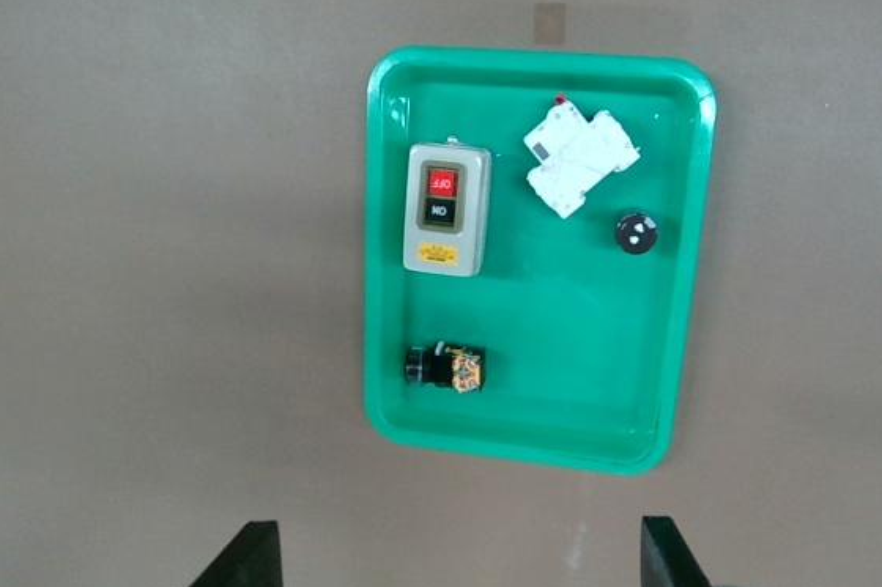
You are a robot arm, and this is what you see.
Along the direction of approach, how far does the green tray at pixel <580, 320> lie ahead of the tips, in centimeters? 35.7 centimeters
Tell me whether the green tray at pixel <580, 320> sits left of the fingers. Nope
